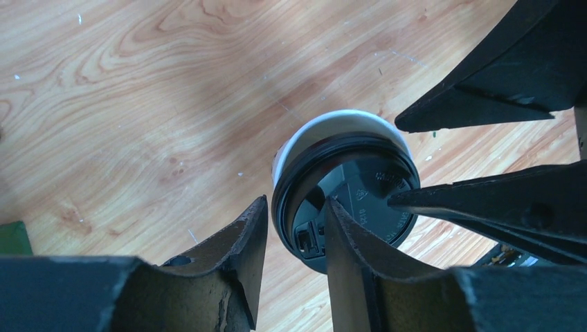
Which is nearer to the camera, would you say: the point at (228, 256) or the point at (130, 135)? Reply in plain English.
That would be the point at (228, 256).
Distance, the point at (45, 56) to the point at (80, 28)? Give it in inches. Reply in plain English.
That's roughly 1.4 inches.
Compute the norm of the vector from the point at (130, 135) to the point at (46, 37). Give it in inches. Reply in plain English.
Just about 3.7 inches.
How far into the scene is the point at (45, 56), counting from the camera? Give it in inches. Reply in plain English.
It's 9.0 inches away.
Guess how far the point at (80, 28) is from the lens. Give it in inches. Reply in plain English.
About 9.2 inches from the camera.
Distance of the point at (84, 139) from the lens? Give it in inches. Reply in plain English.
9.5 inches from the camera.
